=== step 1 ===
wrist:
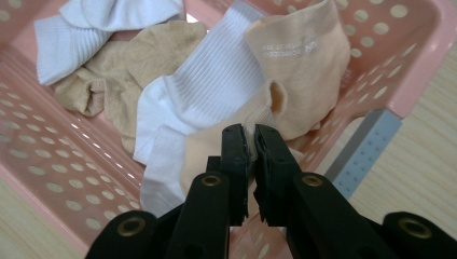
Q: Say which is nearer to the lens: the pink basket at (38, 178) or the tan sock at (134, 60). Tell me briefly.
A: The pink basket is the nearer one.
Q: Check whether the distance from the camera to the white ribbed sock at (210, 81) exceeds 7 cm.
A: yes
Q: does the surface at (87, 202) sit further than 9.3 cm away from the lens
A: yes
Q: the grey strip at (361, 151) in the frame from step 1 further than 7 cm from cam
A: yes
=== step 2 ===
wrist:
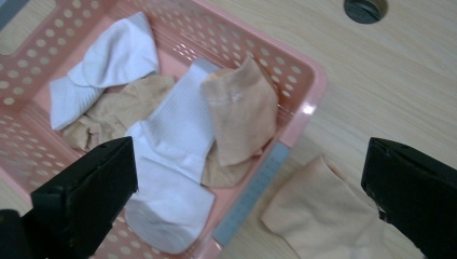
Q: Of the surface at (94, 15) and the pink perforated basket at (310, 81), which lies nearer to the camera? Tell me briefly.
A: The pink perforated basket at (310, 81).
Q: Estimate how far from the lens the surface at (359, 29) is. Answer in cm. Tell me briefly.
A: Its depth is about 26.6 cm.
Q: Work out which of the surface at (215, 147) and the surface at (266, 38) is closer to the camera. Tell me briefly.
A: The surface at (266, 38) is the nearer one.
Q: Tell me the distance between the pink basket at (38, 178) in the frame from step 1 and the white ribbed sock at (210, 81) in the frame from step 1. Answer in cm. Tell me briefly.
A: I'd say 12.4 cm.
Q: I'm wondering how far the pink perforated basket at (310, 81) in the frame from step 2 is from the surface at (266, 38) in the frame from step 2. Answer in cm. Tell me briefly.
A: Straight line: 4.8 cm.
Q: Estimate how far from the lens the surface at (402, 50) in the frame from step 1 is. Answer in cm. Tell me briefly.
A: 13.7 cm or so.
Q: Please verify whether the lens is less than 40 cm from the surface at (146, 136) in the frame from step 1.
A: yes
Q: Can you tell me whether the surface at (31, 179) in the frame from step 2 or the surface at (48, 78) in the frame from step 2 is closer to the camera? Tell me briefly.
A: The surface at (31, 179) in the frame from step 2 is nearer the lens.
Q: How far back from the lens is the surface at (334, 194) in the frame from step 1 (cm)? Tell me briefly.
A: About 6.4 cm from the camera.
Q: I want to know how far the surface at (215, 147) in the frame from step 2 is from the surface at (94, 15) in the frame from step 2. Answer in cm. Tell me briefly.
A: ~22.8 cm
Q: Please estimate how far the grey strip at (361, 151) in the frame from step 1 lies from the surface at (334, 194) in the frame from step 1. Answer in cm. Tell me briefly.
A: It comes to 5.7 cm.
